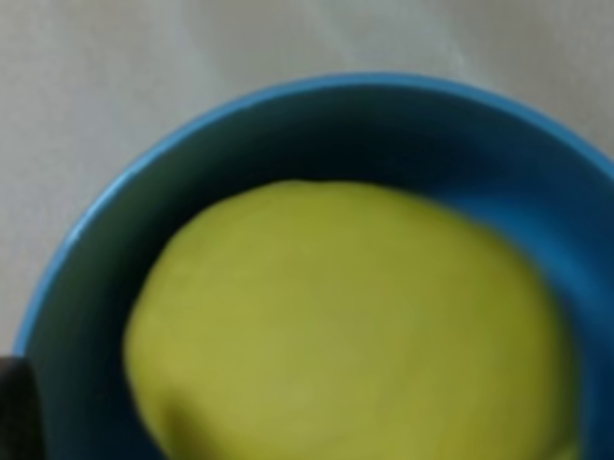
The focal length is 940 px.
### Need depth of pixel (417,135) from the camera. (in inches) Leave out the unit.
6.3

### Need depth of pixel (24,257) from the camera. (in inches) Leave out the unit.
8.4

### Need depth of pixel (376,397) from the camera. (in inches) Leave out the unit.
5.3

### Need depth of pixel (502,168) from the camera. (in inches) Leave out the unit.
6.4

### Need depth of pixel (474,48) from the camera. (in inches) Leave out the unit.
8.0

